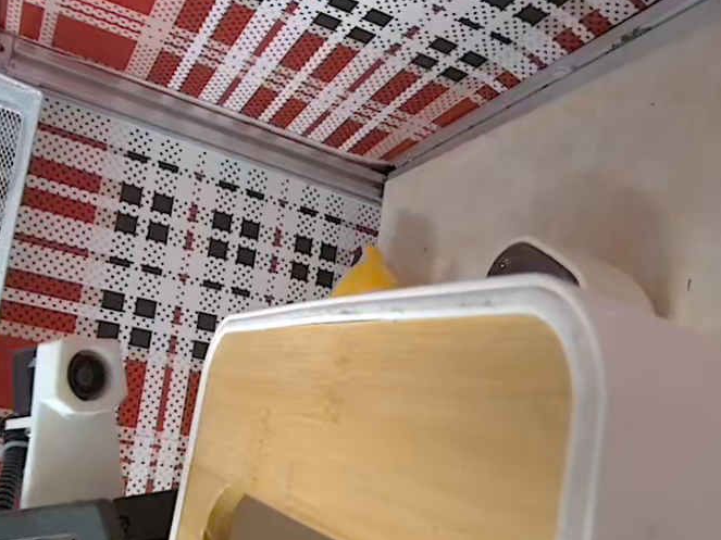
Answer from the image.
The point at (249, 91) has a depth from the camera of 78.8 cm.
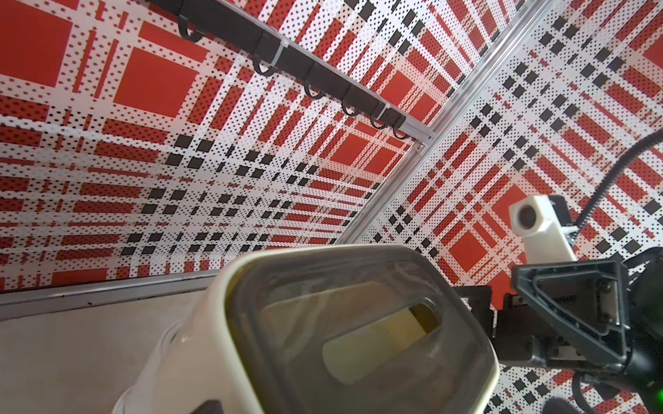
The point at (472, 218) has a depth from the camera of 72.1 cm.
